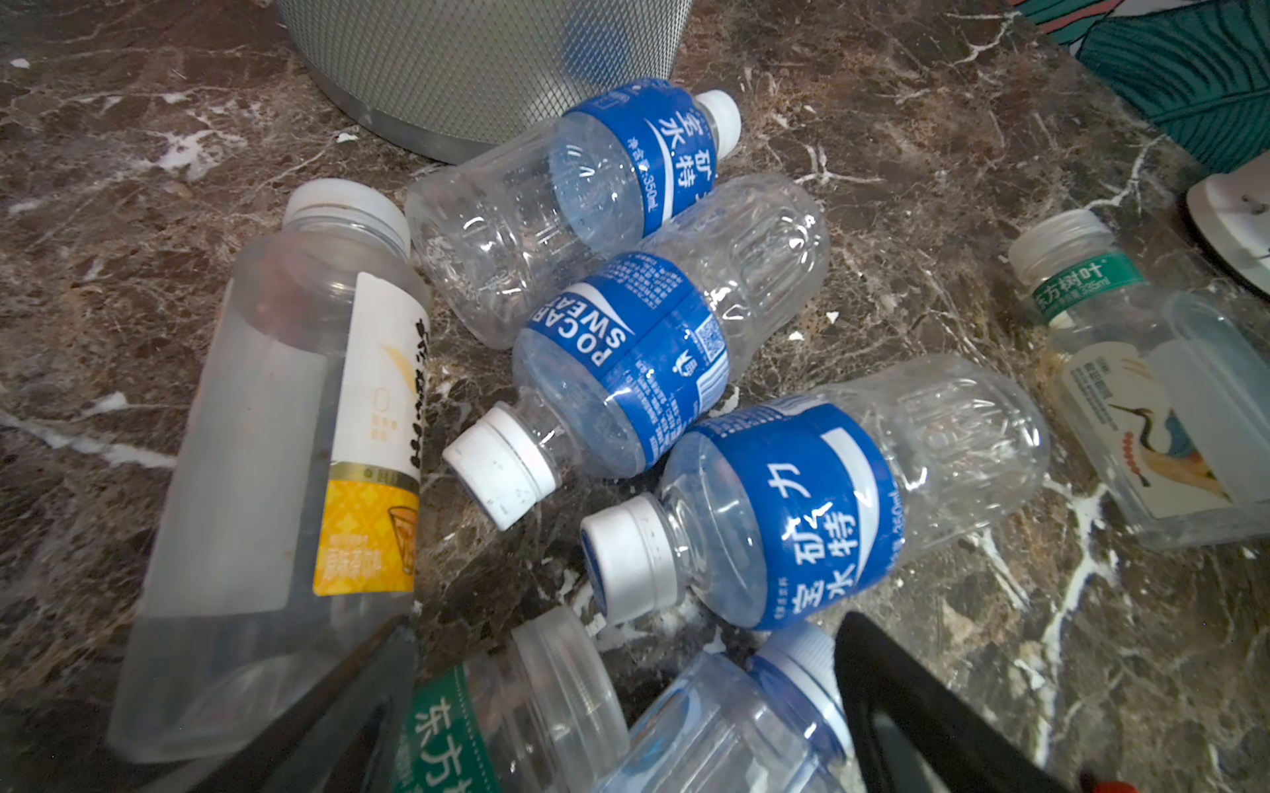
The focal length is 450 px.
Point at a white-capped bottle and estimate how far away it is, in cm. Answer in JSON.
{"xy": [522, 219], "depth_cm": 15.0}
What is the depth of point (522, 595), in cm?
15.6
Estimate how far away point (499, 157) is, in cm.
15.8
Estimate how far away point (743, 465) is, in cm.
12.7
